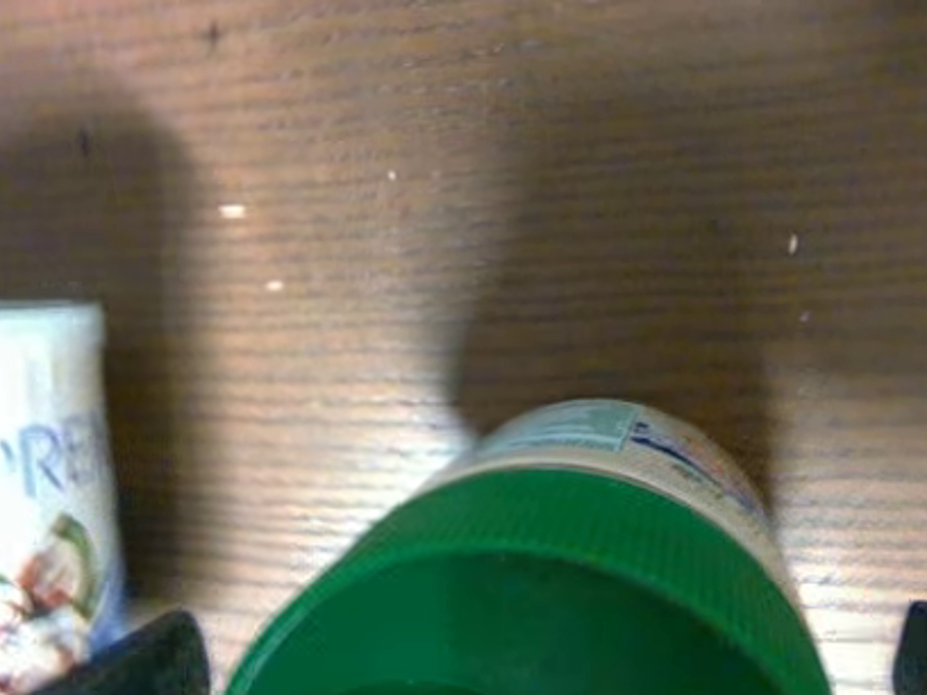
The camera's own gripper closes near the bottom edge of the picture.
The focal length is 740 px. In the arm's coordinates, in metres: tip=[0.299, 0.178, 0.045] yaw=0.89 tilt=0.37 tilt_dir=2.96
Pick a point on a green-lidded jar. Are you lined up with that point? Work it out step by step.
Green-lidded jar: at (546, 637)
Spot straight below the gripper: (537, 676)
Error right in the picture ≈ 0.006 m
Error up in the picture ≈ 0.018 m
Picture right, in the arm's axes = (cos(yaw), sin(yaw)) = (cos(0.89), sin(0.89)) = (0.629, 0.777)
Picture up, in the arm's axes = (-sin(yaw), cos(yaw)) = (-0.777, 0.629)
Move = error right × picture right + error up × picture up = 0.006 × (0.629, 0.777) + 0.018 × (-0.777, 0.629) = (-0.010, 0.016) m
New position = tip + move = (0.299, 0.178) + (-0.010, 0.016) = (0.289, 0.194) m
Distance to move = √((-0.010)² + 0.016²) = 0.019 m
Lined up (within 0.02 m)? 0.019 < 0.02, so yes
